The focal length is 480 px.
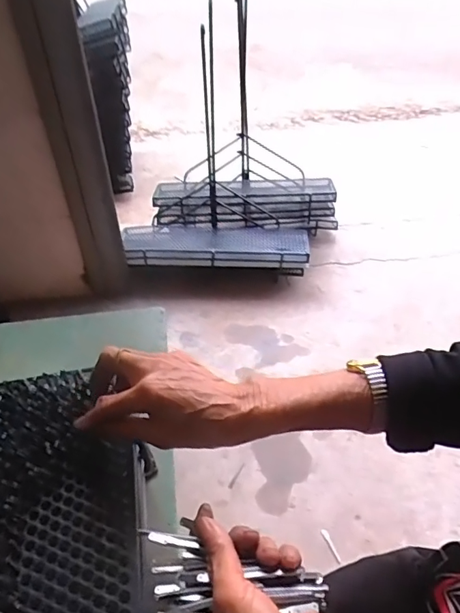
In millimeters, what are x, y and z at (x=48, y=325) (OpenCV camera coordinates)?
(-240, 25, 630)

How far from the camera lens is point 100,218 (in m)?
1.43

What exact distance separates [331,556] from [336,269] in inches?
36.35

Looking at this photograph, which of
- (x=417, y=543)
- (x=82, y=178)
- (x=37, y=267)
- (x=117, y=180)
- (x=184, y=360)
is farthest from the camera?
(x=117, y=180)

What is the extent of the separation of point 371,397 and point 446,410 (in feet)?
0.21

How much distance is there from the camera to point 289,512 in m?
1.06

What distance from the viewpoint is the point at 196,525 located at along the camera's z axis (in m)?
0.34

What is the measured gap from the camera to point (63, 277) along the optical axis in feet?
4.90

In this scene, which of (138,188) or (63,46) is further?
(138,188)

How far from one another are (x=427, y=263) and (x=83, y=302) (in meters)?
1.18

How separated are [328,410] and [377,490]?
79.0 centimetres

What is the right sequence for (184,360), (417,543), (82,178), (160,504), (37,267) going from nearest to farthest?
1. (184,360)
2. (160,504)
3. (417,543)
4. (82,178)
5. (37,267)

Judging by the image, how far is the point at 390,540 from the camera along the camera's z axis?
1.02m

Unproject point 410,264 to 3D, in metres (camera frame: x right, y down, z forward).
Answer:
(0.624, -0.145, 1.643)

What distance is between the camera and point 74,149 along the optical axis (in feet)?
4.13

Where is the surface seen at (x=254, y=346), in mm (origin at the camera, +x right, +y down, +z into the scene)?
(74, 118, 1411)

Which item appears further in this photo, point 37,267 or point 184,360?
point 37,267

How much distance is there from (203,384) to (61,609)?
18.5 centimetres

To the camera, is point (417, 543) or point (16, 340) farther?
point (417, 543)

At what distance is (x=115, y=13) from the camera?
5.816 feet

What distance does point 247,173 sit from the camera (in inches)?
70.28

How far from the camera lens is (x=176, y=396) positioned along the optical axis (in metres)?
0.36

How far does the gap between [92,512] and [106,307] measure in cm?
124.8
